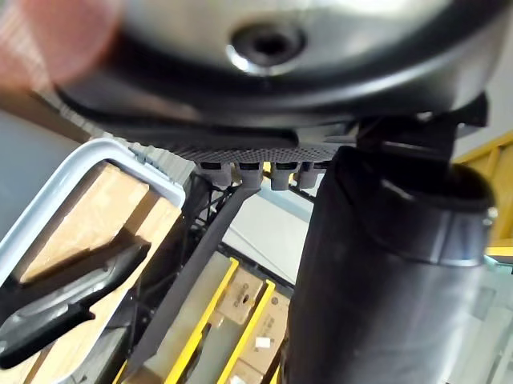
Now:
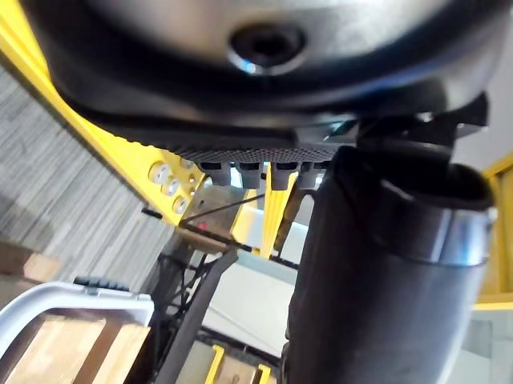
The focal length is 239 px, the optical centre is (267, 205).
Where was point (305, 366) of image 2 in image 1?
on the gripper
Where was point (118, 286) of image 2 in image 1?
[159, 168]
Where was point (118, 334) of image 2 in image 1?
[157, 202]
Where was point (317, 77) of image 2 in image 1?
on the gripper
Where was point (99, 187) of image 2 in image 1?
hidden
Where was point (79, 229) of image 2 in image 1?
hidden
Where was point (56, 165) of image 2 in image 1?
hidden
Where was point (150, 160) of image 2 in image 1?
hidden
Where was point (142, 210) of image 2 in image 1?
hidden
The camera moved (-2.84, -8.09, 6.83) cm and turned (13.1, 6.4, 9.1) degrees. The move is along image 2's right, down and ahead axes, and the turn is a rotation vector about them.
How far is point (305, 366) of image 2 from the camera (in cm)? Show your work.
Same point in image 1: it moves with the camera, so can't triangulate
Estimated depth: about 6.7 cm
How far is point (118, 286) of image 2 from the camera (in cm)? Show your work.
Same point in image 1: (159, 168)
Lens distortion: small
Corrected for the turn = (159, 168) rotated by (-13.1, -6.4, -9.1) degrees = (125, 243)
Shift in y = 243 - 286 = -43 px
Pixels from centre = 243 - 205 = 38 px
Depth = (focal length * move down - pixels from centre * move ahead) / shift = (239 * (-8.09) - 38 * 6.83) / (-43) = (-1933.51 - 259.54) / (-43) = -2193.05 / (-43) = 51.0 cm
